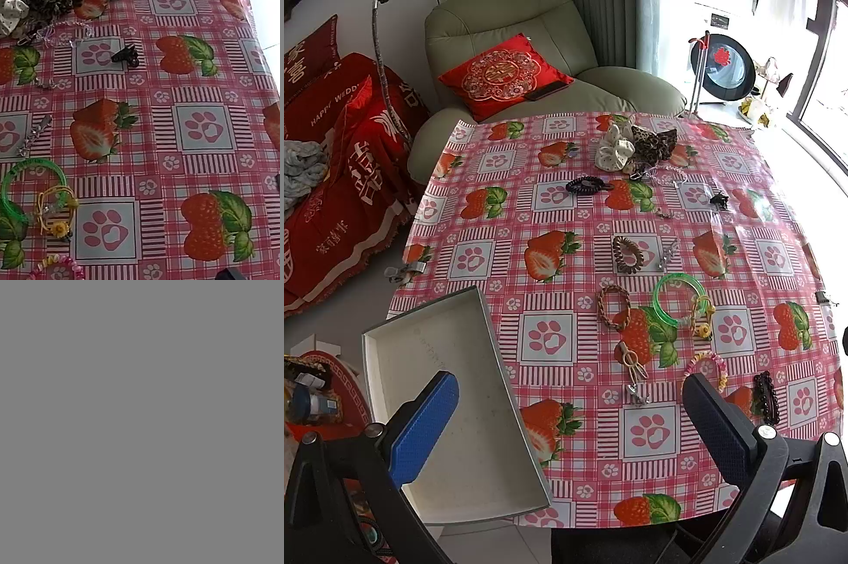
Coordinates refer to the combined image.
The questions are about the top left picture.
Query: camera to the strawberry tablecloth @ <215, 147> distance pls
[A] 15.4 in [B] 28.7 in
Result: [A] 15.4 in
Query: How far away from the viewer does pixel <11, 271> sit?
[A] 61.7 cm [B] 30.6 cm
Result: [B] 30.6 cm
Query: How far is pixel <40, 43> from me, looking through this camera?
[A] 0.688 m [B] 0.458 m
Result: [B] 0.458 m
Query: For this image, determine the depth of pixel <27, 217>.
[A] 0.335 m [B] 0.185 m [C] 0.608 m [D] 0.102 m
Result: [A] 0.335 m
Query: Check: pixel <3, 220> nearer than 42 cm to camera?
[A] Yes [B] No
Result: [A] Yes
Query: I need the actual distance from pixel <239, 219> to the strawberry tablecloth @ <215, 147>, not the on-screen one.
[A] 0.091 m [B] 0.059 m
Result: [A] 0.091 m
